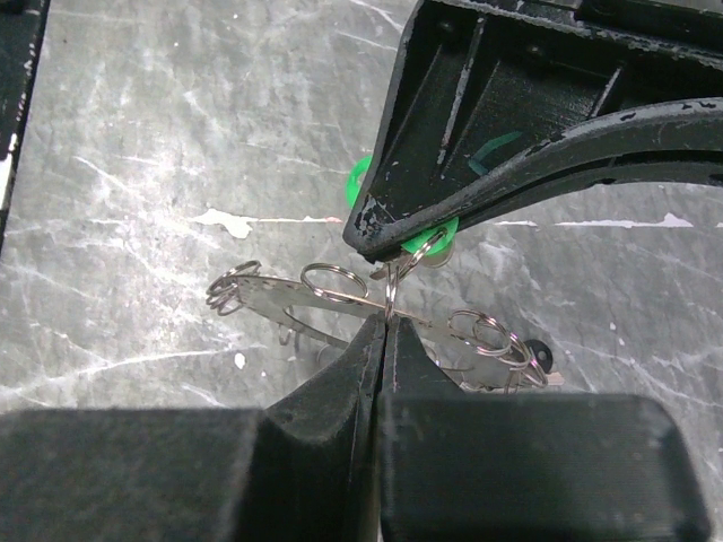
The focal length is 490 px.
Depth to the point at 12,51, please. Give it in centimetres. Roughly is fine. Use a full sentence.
The depth of the point at 12,51 is 33 centimetres.
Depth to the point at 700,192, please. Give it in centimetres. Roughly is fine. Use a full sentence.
The depth of the point at 700,192 is 32 centimetres.
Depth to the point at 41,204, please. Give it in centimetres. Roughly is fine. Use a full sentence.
The depth of the point at 41,204 is 30 centimetres.
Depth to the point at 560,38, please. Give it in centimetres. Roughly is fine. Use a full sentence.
The depth of the point at 560,38 is 12 centimetres.
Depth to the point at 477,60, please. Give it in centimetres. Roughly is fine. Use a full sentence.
The depth of the point at 477,60 is 13 centimetres.
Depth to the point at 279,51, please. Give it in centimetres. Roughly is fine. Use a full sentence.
The depth of the point at 279,51 is 34 centimetres.
